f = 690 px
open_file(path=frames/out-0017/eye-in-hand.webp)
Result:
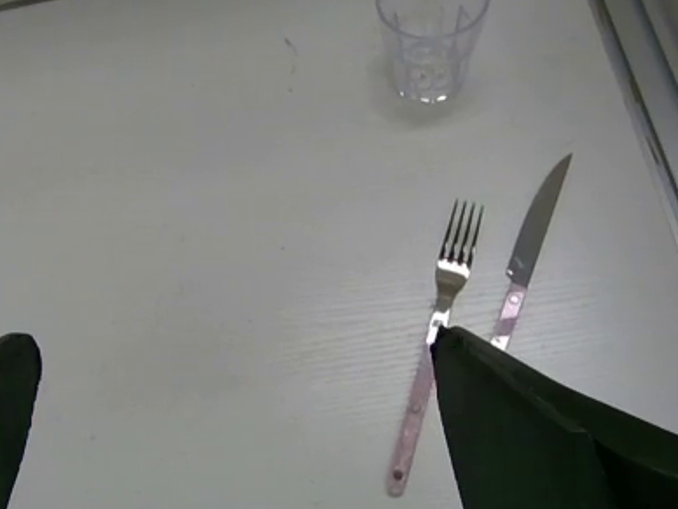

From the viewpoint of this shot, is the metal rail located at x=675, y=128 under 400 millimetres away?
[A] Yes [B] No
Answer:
[B] No
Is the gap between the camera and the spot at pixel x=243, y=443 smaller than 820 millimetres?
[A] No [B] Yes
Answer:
[B] Yes
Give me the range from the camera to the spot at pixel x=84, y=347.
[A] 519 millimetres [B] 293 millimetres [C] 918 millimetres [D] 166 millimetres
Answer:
[A] 519 millimetres
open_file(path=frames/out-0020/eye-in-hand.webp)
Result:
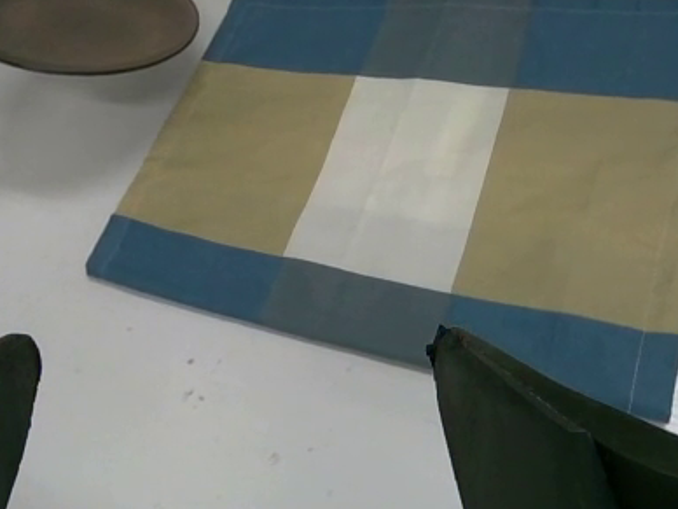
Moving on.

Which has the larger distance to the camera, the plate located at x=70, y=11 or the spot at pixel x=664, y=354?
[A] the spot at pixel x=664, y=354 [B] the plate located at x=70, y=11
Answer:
[B] the plate located at x=70, y=11
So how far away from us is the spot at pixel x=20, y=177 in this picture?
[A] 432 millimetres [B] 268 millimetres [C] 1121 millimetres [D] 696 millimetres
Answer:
[D] 696 millimetres
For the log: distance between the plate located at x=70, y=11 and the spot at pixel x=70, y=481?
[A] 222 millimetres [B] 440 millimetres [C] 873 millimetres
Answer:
[B] 440 millimetres
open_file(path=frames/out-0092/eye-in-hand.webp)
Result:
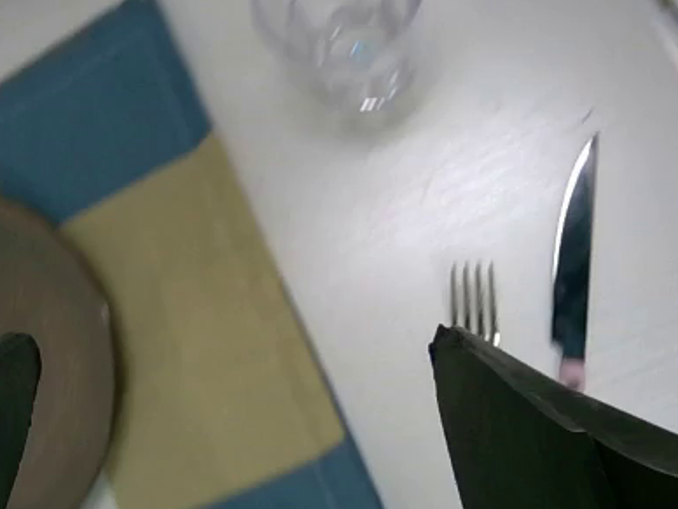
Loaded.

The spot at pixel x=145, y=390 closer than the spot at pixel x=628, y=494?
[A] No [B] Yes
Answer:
[A] No
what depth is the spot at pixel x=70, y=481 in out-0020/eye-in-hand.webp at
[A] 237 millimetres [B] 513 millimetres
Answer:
[B] 513 millimetres
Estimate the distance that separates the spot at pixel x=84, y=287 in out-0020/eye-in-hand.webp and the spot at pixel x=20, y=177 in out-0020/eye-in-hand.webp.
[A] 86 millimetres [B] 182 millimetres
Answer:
[B] 182 millimetres
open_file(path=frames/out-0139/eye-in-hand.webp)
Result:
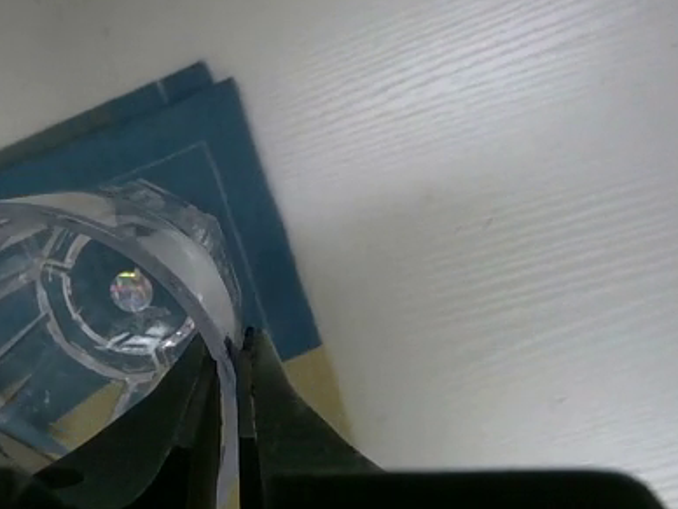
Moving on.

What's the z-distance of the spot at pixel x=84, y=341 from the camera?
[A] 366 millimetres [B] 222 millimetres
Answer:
[B] 222 millimetres
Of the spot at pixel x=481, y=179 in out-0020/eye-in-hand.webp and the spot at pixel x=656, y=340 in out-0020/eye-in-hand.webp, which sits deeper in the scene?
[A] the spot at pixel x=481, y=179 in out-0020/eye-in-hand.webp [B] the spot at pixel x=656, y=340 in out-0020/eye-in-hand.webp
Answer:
[A] the spot at pixel x=481, y=179 in out-0020/eye-in-hand.webp
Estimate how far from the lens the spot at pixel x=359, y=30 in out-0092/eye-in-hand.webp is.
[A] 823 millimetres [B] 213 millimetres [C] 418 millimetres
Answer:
[C] 418 millimetres
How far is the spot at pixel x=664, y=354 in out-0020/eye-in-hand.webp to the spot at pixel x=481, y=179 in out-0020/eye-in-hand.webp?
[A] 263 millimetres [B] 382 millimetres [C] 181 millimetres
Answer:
[C] 181 millimetres
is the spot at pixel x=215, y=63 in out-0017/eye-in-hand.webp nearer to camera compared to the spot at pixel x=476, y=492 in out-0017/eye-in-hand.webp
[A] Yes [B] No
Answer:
[B] No
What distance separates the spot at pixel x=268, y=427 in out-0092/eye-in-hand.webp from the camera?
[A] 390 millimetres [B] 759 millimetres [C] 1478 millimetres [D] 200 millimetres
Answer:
[A] 390 millimetres
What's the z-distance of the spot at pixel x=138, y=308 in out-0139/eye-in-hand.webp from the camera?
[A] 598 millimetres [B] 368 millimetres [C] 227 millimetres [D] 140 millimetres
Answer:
[C] 227 millimetres
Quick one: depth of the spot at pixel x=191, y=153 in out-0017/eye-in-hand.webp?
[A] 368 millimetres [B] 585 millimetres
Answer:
[B] 585 millimetres
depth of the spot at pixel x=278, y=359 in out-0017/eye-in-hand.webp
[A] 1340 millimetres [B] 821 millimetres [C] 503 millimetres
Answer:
[C] 503 millimetres
